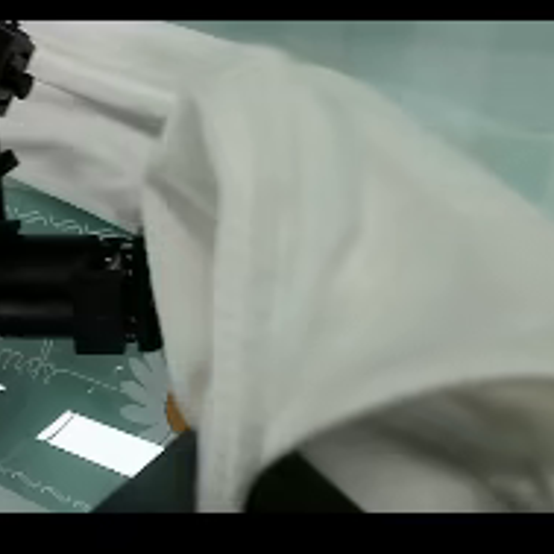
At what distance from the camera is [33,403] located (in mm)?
547

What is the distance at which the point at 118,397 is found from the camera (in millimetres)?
505

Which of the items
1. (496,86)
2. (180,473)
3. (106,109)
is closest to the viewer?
(180,473)

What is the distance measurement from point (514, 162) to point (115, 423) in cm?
33.7

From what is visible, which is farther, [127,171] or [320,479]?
[127,171]

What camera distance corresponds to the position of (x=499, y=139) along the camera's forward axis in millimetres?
357

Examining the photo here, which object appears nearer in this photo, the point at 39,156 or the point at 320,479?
the point at 320,479

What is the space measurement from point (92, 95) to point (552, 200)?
30.6 centimetres

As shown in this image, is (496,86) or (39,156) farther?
(39,156)

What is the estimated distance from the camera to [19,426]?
559mm

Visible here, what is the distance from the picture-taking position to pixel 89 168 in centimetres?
48.5

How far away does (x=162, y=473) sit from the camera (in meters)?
0.145

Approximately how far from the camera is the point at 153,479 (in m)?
0.142

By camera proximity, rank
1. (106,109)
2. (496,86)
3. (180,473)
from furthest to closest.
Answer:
(106,109) > (496,86) > (180,473)

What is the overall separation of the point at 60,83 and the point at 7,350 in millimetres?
226

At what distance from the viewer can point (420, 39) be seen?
0.365 meters

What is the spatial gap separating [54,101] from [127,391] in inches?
8.75

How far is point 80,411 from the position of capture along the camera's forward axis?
526 mm

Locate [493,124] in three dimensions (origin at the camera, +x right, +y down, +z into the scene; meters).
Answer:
(0.109, -0.077, 0.357)

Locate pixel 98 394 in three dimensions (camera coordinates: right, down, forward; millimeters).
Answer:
(-140, 92, 514)

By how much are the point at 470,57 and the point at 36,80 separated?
0.306 m

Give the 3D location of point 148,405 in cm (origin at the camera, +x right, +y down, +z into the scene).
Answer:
(-9.6, 9.7, 49.3)

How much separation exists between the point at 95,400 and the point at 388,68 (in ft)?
1.061
